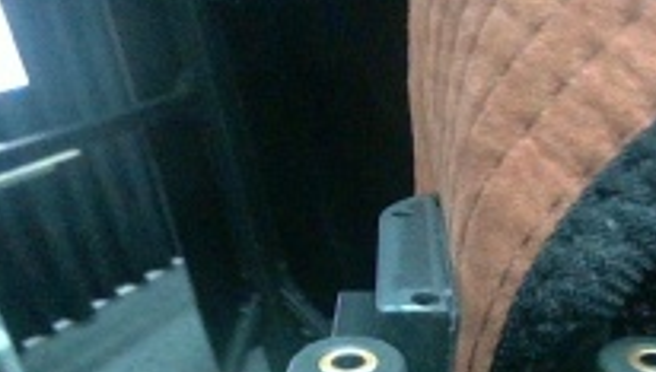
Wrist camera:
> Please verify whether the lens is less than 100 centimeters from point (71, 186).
Nope
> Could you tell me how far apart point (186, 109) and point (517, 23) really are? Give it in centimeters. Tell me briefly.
Point (517, 23) lies at a distance from point (186, 109) of about 147.3 centimeters.
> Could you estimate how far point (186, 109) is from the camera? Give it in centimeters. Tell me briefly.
From where the picture was taken, point (186, 109) is about 150.7 centimeters away.
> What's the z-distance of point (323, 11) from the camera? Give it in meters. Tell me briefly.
Point (323, 11) lies at roughly 1.517 meters from the camera.
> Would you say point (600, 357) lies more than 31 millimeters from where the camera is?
Yep
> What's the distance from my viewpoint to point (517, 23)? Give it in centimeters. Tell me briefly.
Looking through the camera, point (517, 23) is about 7.4 centimeters away.
